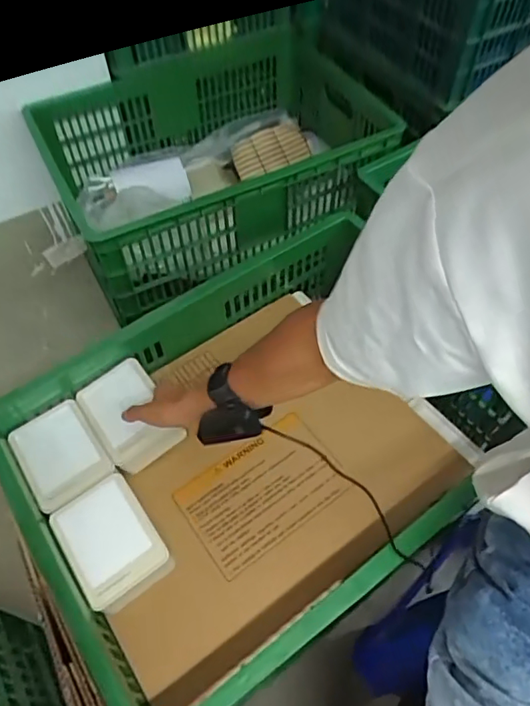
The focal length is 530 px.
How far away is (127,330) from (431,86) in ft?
2.723

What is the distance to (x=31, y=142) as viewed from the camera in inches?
41.23

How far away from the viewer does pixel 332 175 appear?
1.025 m

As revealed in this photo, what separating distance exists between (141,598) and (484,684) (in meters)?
0.398

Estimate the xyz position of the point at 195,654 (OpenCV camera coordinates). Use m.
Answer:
(-0.079, 0.346, 0.610)

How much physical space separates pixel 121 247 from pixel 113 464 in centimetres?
38.4

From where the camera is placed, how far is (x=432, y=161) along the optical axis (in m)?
0.261

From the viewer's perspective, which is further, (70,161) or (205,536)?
(70,161)

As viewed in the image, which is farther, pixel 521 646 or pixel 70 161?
pixel 70 161

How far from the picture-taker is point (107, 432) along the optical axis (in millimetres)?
721

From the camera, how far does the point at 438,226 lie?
271mm

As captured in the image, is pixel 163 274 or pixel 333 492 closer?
pixel 333 492

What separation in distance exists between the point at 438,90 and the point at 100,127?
28.19 inches

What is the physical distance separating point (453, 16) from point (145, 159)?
2.228ft

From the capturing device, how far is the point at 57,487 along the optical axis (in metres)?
0.703

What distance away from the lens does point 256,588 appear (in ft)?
2.122

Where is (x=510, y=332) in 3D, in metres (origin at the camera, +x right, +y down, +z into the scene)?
(0.129, -0.011, 0.279)

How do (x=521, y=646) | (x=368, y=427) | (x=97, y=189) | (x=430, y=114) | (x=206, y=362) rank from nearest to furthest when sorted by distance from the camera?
(x=521, y=646) → (x=368, y=427) → (x=206, y=362) → (x=430, y=114) → (x=97, y=189)

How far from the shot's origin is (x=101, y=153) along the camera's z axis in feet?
3.974

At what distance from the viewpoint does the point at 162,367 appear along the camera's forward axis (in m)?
0.829

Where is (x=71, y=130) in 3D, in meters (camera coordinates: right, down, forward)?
(-0.410, -0.471, 1.124)

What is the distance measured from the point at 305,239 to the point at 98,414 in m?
0.416

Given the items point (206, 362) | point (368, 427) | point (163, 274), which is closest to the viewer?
point (368, 427)
